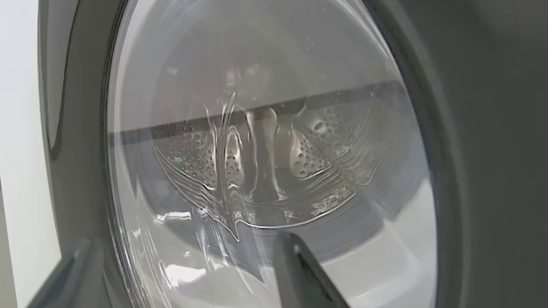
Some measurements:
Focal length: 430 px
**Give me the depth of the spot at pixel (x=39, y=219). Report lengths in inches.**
16.6 in

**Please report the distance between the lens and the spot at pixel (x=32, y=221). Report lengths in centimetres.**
42.1 cm

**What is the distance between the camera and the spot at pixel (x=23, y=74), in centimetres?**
36.8 cm

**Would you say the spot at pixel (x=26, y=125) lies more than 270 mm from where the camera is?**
yes

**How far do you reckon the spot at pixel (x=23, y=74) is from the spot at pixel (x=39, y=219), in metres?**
0.154 m

